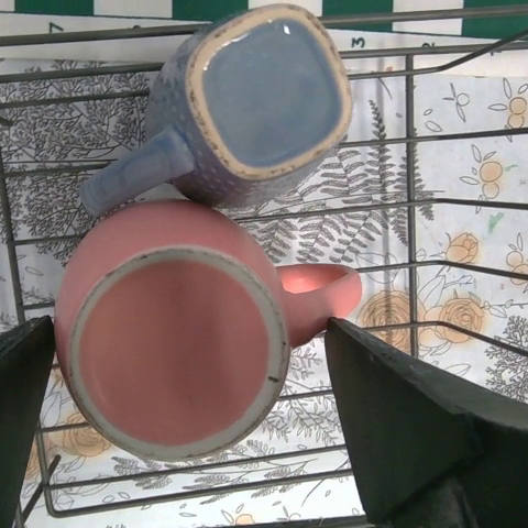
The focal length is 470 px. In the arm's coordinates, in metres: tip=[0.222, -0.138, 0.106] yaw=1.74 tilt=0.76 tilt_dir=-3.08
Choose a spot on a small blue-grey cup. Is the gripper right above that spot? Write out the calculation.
Small blue-grey cup: at (208, 125)
Spot straight below the gripper: (188, 328)
Gap right in the picture ≈ 0.004 m
Gap up in the picture ≈ 0.060 m
Picture right, in the arm's axes = (cos(yaw), sin(yaw)) = (cos(1.74), sin(1.74)) = (-0.168, 0.986)
Picture up, in the arm's axes = (-sin(yaw), cos(yaw)) = (-0.986, -0.168)
Move = gap right * picture right + gap up * picture up = 0.004 * (-0.168, 0.986) + 0.060 * (-0.986, -0.168) = (-0.060, -0.006) m
New position = tip + move = (0.222, -0.138) + (-0.060, -0.006) = (0.162, -0.144) m
Distance to move = sqrt((-0.060)^2 + (-0.006)^2) = 0.060 m
Lined up (within 0.02 m)? 0.060 >= 0.02, so no
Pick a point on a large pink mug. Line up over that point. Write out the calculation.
Large pink mug: at (185, 318)
Spot straight below the gripper: (188, 328)
Gap right in the picture ≈ -0.003 m
Gap up in the picture ≈ 0.009 m
Picture right, in the arm's axes = (cos(yaw), sin(yaw)) = (cos(1.74), sin(1.74)) = (-0.168, 0.986)
Picture up, in the arm's axes = (-sin(yaw), cos(yaw)) = (-0.986, -0.168)
Move = gap right * picture right + gap up * picture up = -0.003 * (-0.168, 0.986) + 0.009 * (-0.986, -0.168) = (-0.008, -0.004) m
New position = tip + move = (0.222, -0.138) + (-0.008, -0.004) = (0.214, -0.142) m
Distance to move = sqrt((-0.008)^2 + (-0.004)^2) = 0.009 m
Lined up already (within 0.02 m)? 0.009 < 0.02, so yes
